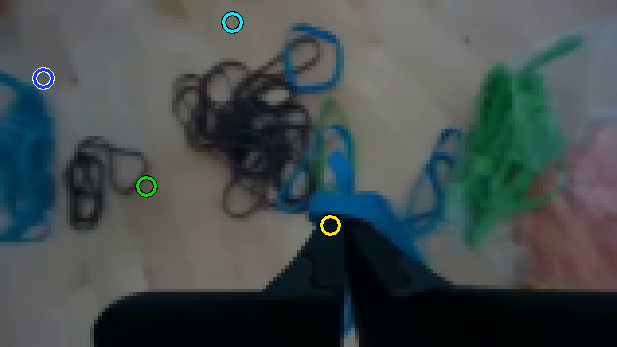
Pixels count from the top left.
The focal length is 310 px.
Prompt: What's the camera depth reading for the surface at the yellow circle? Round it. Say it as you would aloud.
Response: Nine centimetres.

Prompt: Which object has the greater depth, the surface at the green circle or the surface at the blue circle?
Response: The surface at the blue circle.

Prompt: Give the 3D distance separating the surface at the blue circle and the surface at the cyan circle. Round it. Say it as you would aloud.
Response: Twenty-one centimetres.

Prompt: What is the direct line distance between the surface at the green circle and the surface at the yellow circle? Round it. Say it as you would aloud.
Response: Twenty-two centimetres.

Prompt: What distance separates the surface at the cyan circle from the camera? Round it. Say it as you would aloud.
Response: Thirty centimetres.

